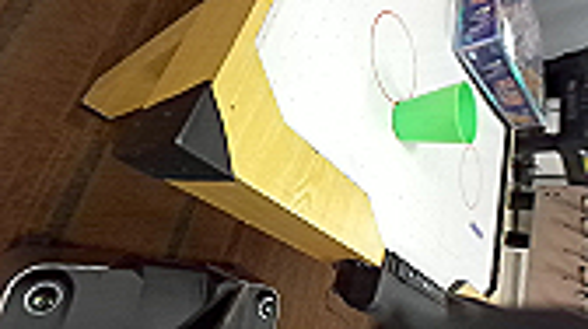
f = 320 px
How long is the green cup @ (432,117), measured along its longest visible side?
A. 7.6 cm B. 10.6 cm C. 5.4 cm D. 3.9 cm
B.
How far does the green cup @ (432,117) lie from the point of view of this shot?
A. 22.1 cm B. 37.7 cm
B.
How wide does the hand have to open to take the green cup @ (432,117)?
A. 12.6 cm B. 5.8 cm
B.
